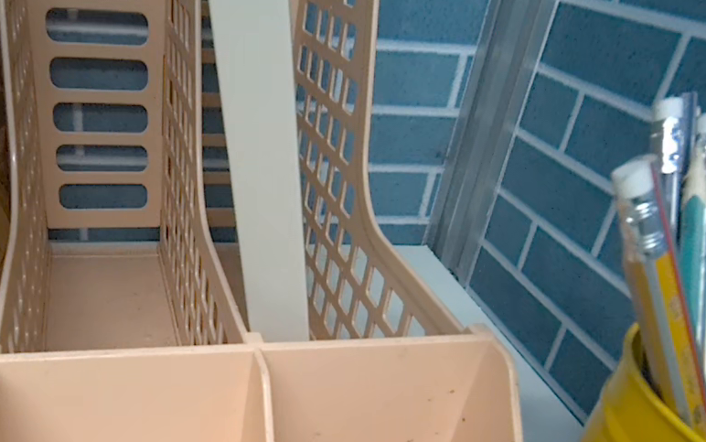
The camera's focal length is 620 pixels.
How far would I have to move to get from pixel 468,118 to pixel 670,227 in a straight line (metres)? 0.360 m
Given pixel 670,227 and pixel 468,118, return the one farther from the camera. pixel 468,118
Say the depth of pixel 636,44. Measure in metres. 0.439 m
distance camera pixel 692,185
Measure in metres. 0.192 m
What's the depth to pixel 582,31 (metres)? 0.479 m
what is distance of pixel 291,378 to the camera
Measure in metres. 0.193 m
